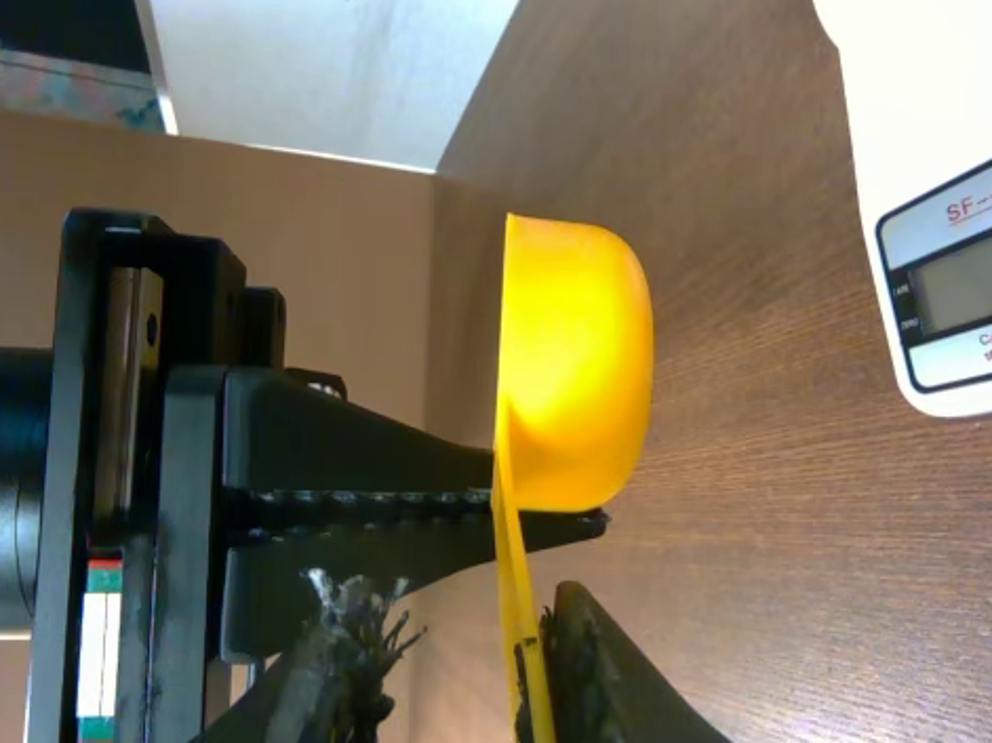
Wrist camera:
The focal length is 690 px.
[request] Is my end effector aligned on the scoop at (576, 365) inside 1 cm?
[reply] nope
[request] Along the direction of approach, how far does the scoop at (576, 365) lie ahead of the tips? Tell me briefly.
[reply] About 2.6 cm along the axis.
